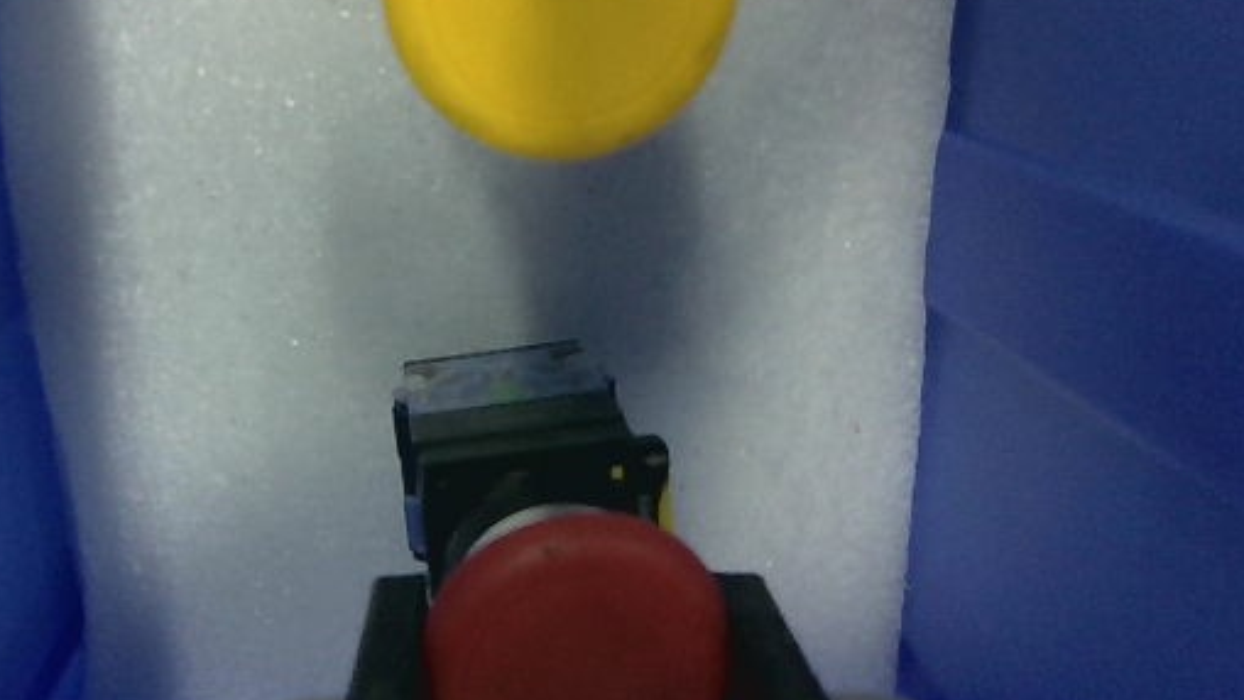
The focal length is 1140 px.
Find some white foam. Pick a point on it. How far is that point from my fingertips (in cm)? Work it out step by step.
Where the fingertips would meet: at (565, 648), depth ≈ 16.0 cm
White foam: at (255, 223), depth ≈ 20.2 cm
Forward = object depth − fingertip depth = 20.2 − 16.0 = 4.2 cm
Right of the fingertips ≈ -5.2 cm
Down from the fingertips ≈ -6.1 cm
Straight-line distance = √(forward² + right² + down²) = √(4.2² + (-5.2)² + (-6.1)²) = 9.0 cm
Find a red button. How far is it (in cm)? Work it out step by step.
Location: (576, 635)
Edge pixels: (431, 685), (726, 640)
Span in the image = √((726 − 431)² + (685 − 640)²) = 298 px
True span ≈ 3.6 cm
Distance = focal length × true span ÷ span in the image = 1140 × 3.6 ÷ 298 = 13.8 cm
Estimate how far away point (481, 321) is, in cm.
20.9
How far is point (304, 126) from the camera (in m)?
0.199
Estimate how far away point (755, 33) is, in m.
0.199
